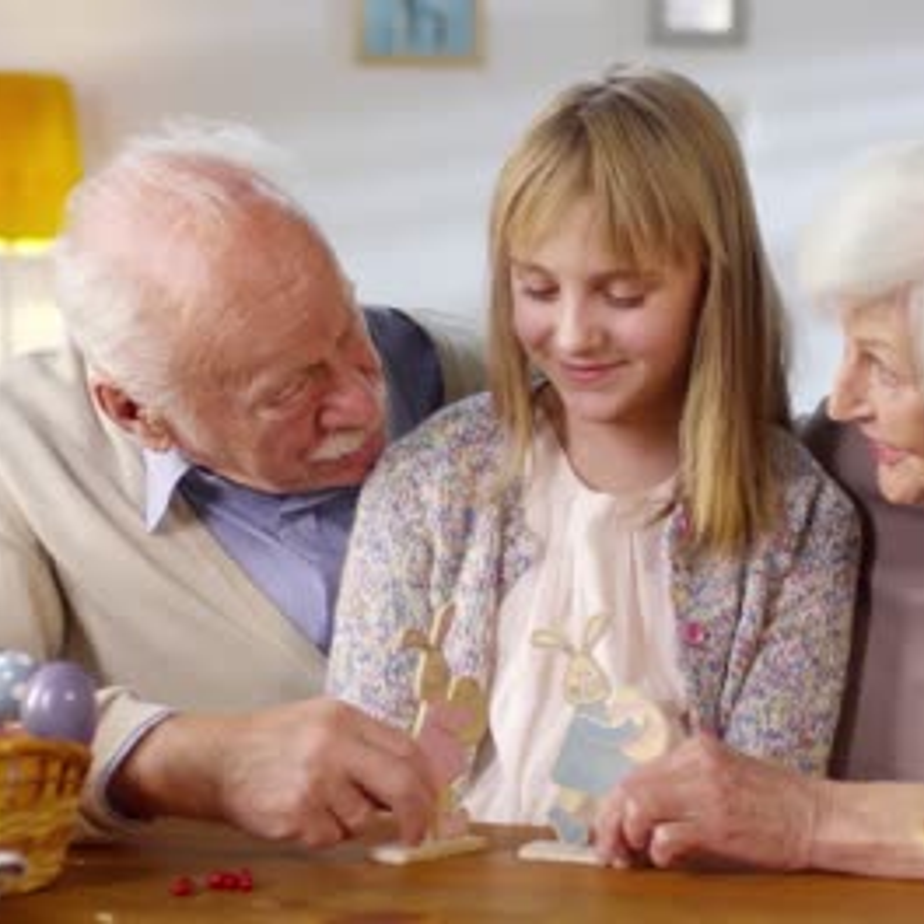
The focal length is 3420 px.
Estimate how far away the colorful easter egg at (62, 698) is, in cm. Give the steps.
Edge pixels: (57, 660), (57, 740)
Actual span ≈ 4.6 cm
Span in pixels = 740 − 660 = 80 px
Distance from the camera = focal length × actual span ÷ span in pixels = 3420 × 4.6 ÷ 80 = 196.6 cm
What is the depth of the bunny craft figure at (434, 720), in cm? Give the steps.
Edge pixels: (437, 610), (432, 860)
Actual span ≈ 15.5 cm
Span in pixels = √((437 − 432)² + (860 − 610)²) = 250 px
Distance from the camera = focal length × actual span ÷ span in pixels = 3420 × 15.5 ÷ 250 = 212.0 cm
